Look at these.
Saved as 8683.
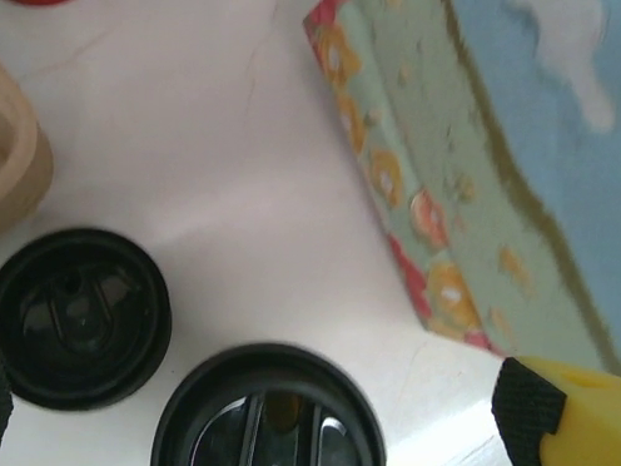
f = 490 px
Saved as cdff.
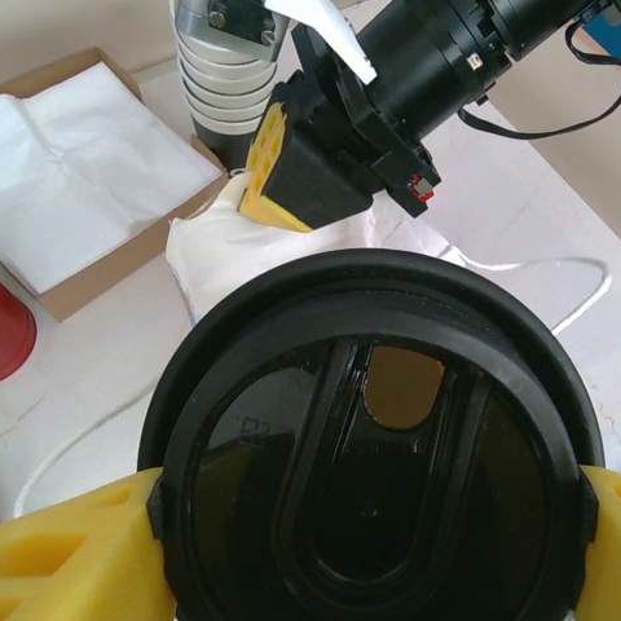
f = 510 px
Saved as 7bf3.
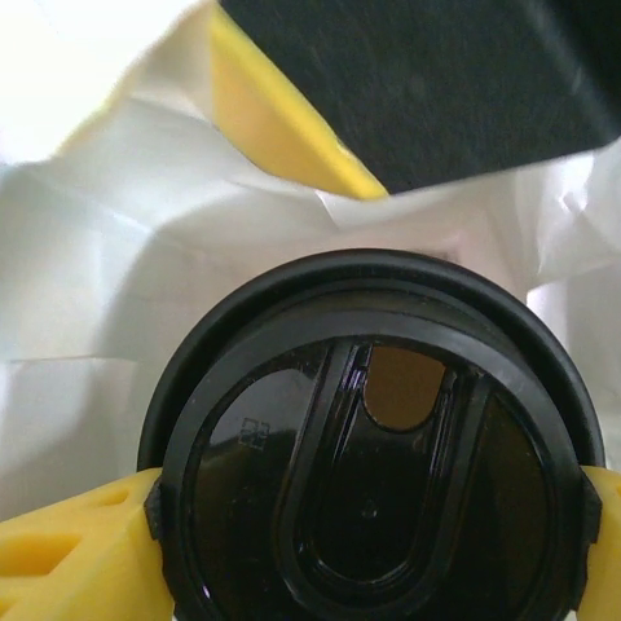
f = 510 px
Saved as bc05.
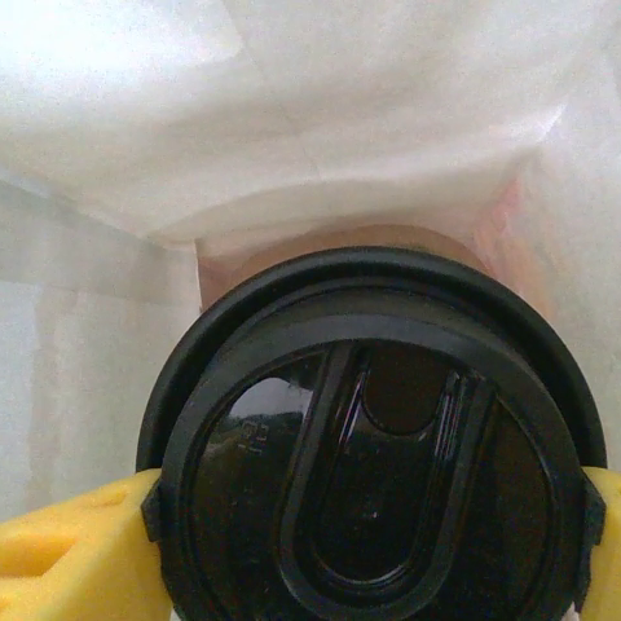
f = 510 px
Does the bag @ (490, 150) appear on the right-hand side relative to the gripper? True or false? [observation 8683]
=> True.
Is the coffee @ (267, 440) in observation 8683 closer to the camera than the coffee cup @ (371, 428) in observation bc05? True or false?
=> False.
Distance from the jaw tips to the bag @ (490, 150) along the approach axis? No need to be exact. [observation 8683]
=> 0.11m.
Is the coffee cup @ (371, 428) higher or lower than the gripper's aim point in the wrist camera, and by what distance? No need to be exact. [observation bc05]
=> Up: 0.02m.
